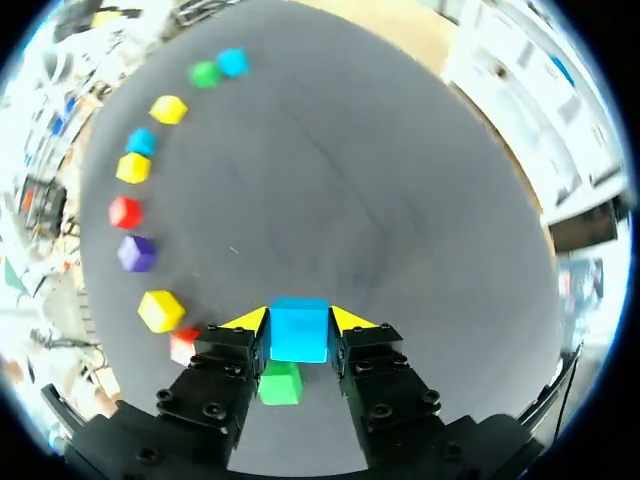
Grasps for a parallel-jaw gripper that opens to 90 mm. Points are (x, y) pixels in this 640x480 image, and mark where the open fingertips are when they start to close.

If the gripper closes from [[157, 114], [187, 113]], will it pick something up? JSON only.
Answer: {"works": true}

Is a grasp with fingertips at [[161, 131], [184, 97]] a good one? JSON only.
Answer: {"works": true}

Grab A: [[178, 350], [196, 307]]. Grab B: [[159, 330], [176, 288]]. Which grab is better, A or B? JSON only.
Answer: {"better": "B", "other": "slips"}

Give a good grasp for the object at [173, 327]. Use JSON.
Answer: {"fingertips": [[160, 335], [179, 286]]}

